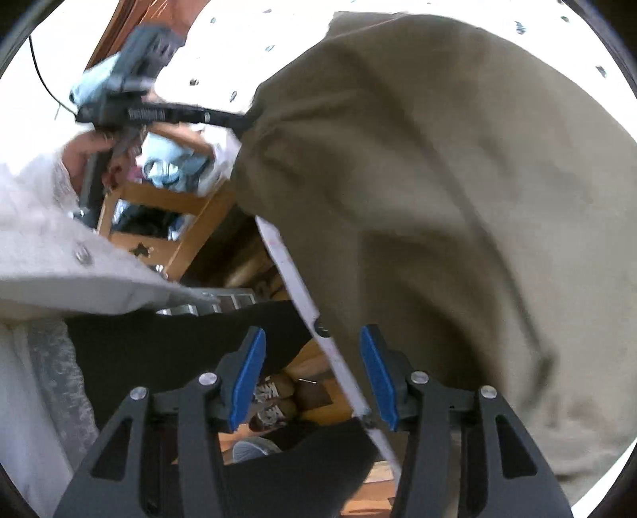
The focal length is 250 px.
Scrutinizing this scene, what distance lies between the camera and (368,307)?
0.21 m

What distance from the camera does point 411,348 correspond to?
0.18 meters

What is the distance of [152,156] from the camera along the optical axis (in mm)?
483

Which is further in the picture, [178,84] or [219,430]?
[178,84]

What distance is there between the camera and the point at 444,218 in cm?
16.3

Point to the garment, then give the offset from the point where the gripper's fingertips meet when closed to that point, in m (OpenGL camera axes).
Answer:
[438,199], offset (0.092, 0.088, -0.035)

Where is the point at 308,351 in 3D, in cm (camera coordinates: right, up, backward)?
(-2.1, -30.9, -88.5)

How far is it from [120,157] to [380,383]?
28.7 cm

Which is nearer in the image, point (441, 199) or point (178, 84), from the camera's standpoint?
point (441, 199)

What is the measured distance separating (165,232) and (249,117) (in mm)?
482

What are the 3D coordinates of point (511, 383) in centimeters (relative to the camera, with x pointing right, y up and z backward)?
(15.4, -8.9, -12.9)

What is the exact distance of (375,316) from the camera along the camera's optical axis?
202 millimetres

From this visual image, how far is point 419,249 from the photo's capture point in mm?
177

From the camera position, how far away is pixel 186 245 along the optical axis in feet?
2.08

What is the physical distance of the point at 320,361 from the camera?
2.807 ft

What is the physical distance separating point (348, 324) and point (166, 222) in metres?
0.59

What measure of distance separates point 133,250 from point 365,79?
676 millimetres
